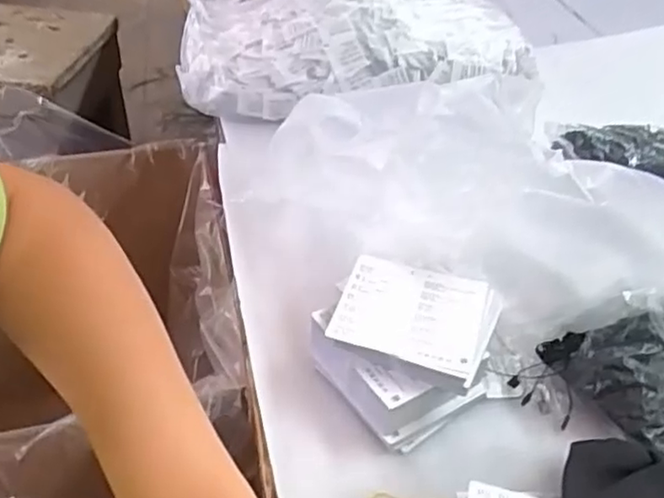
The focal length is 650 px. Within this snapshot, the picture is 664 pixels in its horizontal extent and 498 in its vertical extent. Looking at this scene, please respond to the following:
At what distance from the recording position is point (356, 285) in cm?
49.1

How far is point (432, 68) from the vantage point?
0.74 metres

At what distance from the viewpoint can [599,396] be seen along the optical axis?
468 millimetres

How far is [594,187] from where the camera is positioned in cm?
48.0

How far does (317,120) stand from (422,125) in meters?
0.11

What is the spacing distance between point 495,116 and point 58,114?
0.76 m

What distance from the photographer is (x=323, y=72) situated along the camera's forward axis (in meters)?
0.75

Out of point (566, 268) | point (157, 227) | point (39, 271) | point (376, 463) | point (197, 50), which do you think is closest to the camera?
point (39, 271)

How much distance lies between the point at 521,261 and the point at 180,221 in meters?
0.64

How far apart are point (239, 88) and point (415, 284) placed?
1.201 feet

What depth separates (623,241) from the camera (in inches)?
18.90

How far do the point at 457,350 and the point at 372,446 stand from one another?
9.1 cm

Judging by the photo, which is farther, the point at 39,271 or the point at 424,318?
the point at 424,318

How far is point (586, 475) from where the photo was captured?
40.3 centimetres

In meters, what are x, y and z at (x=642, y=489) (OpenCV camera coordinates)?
(0.185, 0.143, 0.395)

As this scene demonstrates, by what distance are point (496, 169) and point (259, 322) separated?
23.2 cm

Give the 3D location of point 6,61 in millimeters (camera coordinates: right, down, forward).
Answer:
(-774, -445, 1515)

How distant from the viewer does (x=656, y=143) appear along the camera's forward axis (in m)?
0.68

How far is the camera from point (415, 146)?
1.683 ft

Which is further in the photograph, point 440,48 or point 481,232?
point 440,48

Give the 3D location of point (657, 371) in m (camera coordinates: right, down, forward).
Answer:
(0.227, 0.085, 0.462)

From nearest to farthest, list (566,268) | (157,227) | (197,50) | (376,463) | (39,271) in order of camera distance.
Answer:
(39,271)
(376,463)
(566,268)
(197,50)
(157,227)

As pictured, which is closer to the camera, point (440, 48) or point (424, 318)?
point (424, 318)
